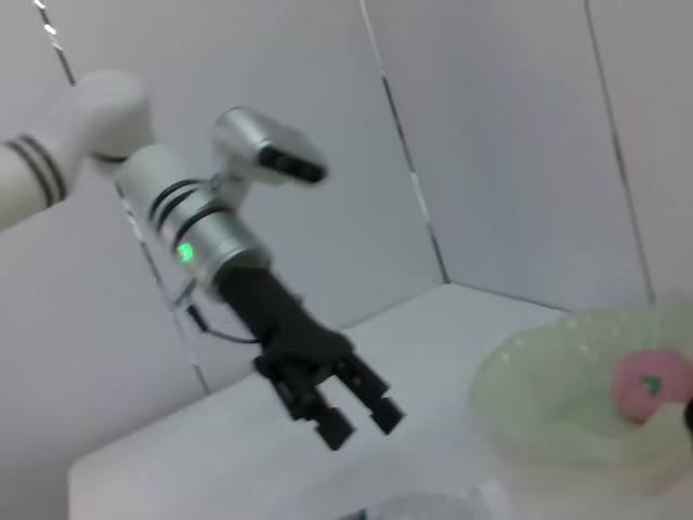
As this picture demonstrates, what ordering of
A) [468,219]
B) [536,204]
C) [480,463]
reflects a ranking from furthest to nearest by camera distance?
[468,219], [536,204], [480,463]

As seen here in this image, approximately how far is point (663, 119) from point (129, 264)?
2.102 ft

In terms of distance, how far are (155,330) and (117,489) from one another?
21.7 centimetres

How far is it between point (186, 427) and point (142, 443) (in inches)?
2.28

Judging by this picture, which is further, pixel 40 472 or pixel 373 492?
pixel 40 472

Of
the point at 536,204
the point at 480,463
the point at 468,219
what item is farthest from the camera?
the point at 468,219

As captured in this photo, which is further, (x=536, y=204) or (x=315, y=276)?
(x=315, y=276)

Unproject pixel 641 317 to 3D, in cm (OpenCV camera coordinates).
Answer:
(26.5, 5.2, 61.1)

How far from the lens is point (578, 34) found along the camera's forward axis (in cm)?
61.0

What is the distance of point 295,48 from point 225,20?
3.85 inches

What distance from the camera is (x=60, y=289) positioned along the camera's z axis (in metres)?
0.83

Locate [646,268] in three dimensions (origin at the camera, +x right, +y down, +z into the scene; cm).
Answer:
(29.1, 0.7, 65.6)

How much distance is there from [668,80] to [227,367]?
2.145 feet

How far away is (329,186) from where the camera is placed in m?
0.95

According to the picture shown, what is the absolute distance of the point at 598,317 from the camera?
0.63 metres

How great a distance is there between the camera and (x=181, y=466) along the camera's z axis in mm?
738

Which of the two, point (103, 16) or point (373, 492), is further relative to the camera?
point (103, 16)

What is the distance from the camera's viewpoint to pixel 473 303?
922mm

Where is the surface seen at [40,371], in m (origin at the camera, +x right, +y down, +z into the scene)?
(-0.395, 0.138, 0.834)

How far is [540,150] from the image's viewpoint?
0.72 m

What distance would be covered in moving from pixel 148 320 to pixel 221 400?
0.14m

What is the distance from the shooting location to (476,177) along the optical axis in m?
0.85

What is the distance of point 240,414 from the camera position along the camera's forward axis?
0.82 metres
